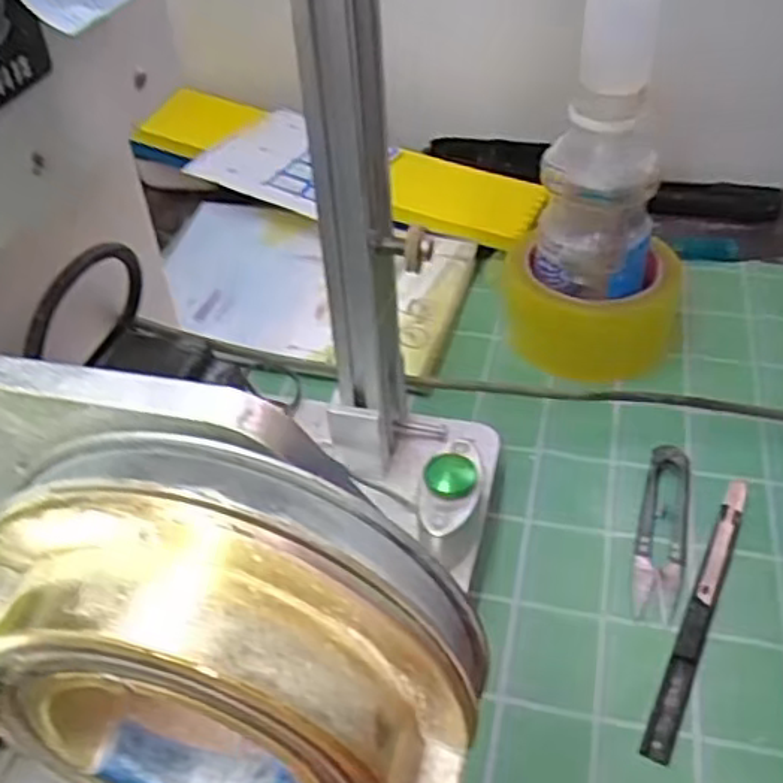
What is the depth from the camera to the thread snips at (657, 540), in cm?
40.1
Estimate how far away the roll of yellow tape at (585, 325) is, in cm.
51.4
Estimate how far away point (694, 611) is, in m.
0.367
